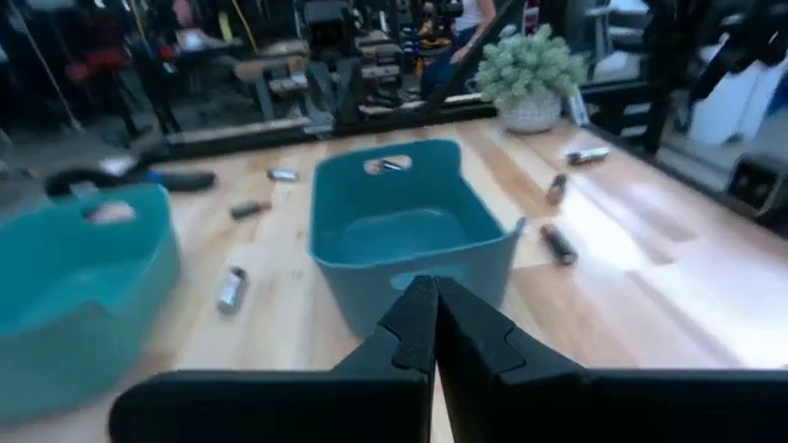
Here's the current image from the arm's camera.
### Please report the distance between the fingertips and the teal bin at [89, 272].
approx. 0.44m

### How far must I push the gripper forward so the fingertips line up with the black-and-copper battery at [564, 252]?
approx. 0.21m

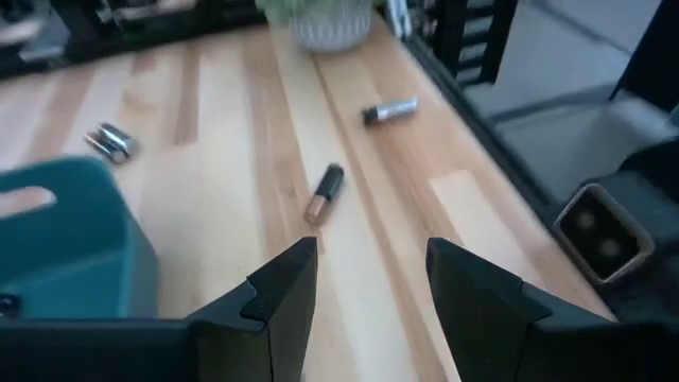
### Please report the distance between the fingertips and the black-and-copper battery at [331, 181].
approx. 0.15m

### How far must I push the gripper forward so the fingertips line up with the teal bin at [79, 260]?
approx. 0.11m

